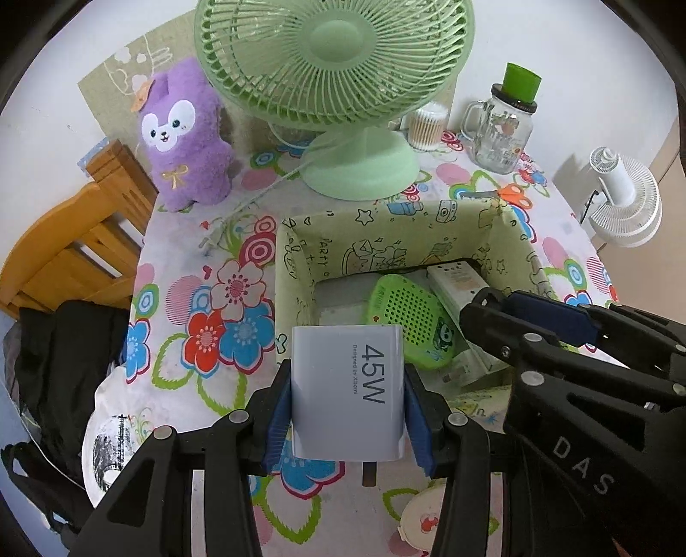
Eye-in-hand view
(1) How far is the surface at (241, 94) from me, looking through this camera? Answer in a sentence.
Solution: From the lens, the surface at (241, 94) is about 16.1 centimetres away.
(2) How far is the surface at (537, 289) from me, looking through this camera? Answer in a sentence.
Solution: From the lens, the surface at (537, 289) is about 16.2 centimetres away.
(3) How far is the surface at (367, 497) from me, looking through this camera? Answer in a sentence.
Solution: From the lens, the surface at (367, 497) is about 18.7 centimetres away.
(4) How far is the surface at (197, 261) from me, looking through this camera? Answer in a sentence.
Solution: From the lens, the surface at (197, 261) is about 29.6 centimetres away.
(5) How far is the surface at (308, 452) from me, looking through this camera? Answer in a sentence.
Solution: From the lens, the surface at (308, 452) is about 9.2 centimetres away.
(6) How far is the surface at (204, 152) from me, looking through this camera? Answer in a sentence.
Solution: From the lens, the surface at (204, 152) is about 27.1 centimetres away.
